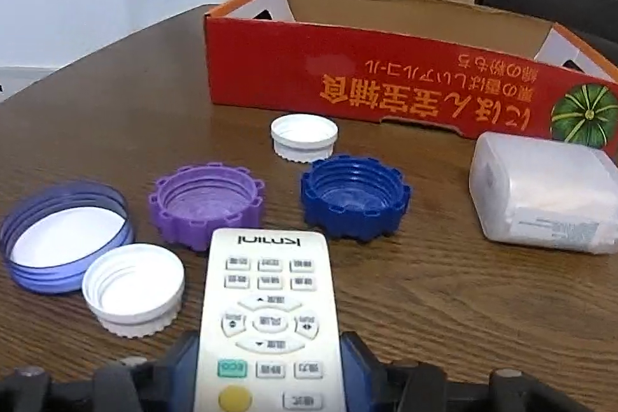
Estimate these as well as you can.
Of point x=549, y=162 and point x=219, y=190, point x=219, y=190 is lower.
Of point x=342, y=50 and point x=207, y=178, point x=207, y=178 is lower.
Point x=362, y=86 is 29 mm above the table.
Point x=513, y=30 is 49 mm above the table.
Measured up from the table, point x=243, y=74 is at 28 mm.
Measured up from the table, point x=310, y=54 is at 48 mm.
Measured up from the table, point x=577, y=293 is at 0 mm.
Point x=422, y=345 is 0 mm above the table.
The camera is 140 mm above the table.
